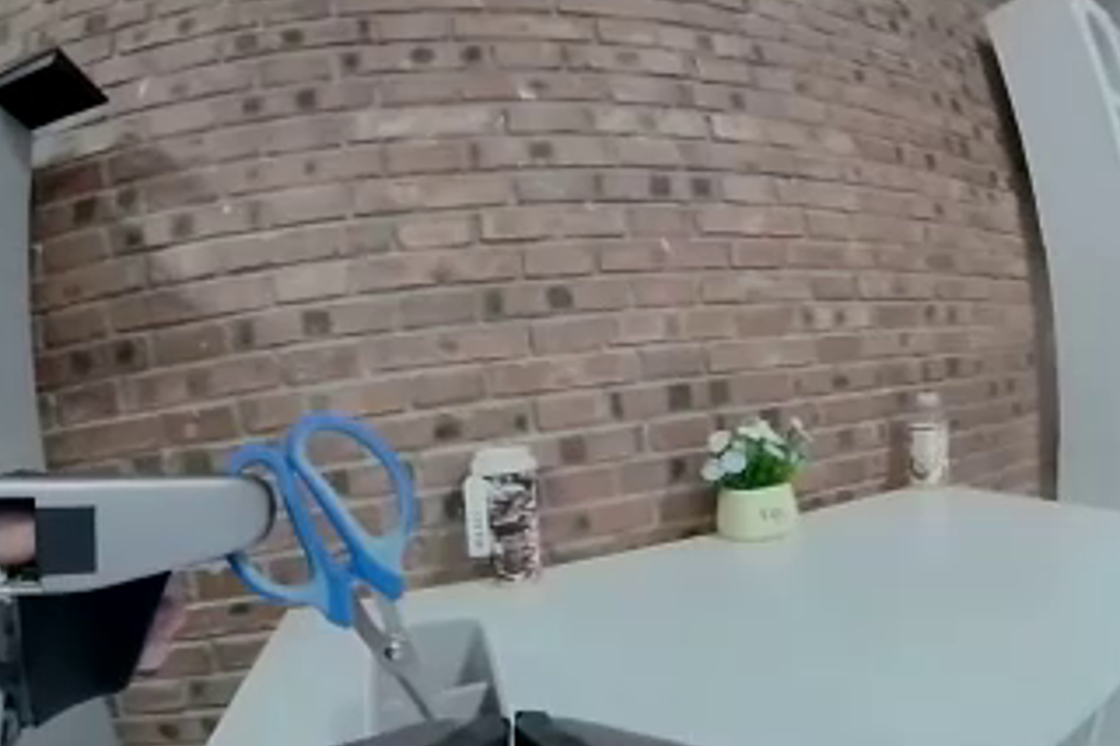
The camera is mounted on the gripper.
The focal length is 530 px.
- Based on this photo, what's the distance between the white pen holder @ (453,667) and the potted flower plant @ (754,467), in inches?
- 21.3 inches
